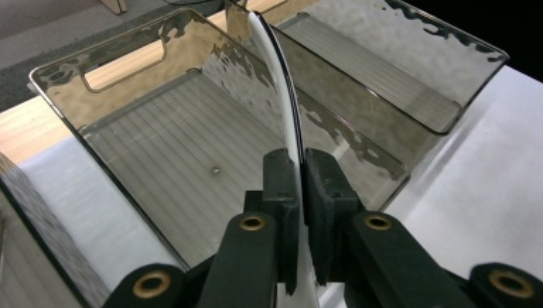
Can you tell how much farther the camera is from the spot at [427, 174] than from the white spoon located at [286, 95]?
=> Around 19 centimeters.
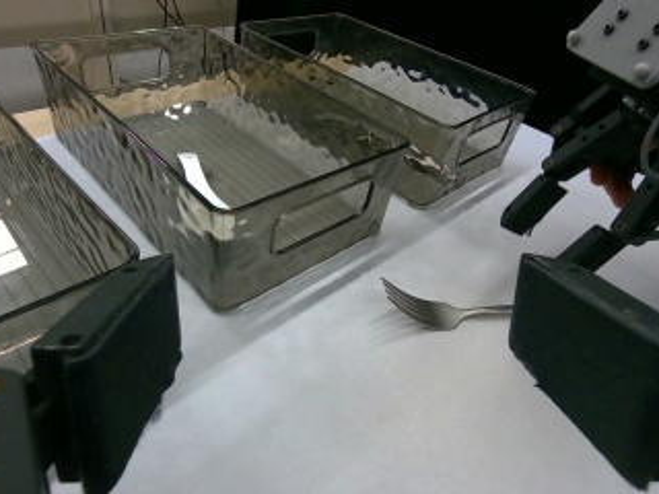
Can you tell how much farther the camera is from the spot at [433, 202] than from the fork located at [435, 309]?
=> Around 11 centimeters.
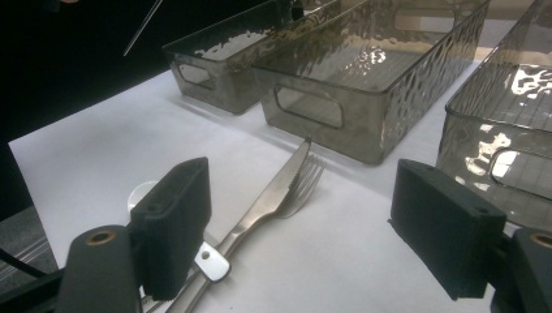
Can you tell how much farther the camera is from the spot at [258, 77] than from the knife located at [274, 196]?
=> Around 7 centimeters.
